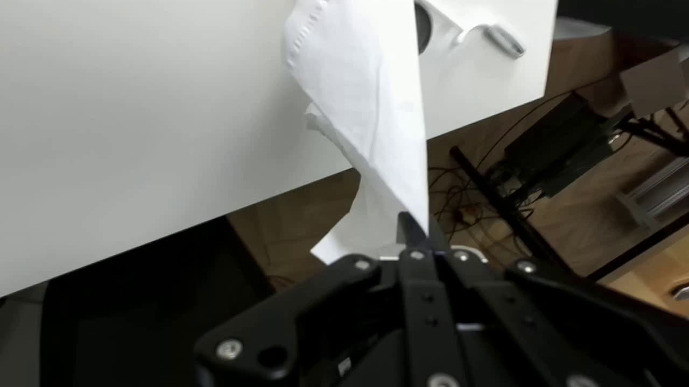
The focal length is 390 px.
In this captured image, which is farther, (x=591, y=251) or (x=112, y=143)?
(x=591, y=251)

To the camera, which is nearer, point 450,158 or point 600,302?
point 600,302

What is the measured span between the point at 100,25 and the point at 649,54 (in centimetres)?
196.8

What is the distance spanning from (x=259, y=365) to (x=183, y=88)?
18.39 inches

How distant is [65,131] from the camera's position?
0.476m

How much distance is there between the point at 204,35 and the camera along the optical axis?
45.0 centimetres

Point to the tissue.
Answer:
(372, 97)

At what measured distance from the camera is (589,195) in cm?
240.4

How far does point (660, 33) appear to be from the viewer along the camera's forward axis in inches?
22.36

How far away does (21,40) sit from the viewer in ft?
1.321

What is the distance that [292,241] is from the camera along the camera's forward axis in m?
1.775

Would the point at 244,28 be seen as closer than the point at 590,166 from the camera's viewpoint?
Yes

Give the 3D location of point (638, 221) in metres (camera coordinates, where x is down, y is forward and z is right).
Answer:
(0.178, 2.657, 1.961)

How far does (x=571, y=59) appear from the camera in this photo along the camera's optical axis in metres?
1.608

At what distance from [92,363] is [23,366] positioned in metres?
0.153

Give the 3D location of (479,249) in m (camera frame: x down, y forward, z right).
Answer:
(0.309, 2.263, 0.762)

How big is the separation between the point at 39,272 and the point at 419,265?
0.697 m

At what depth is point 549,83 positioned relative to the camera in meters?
1.666
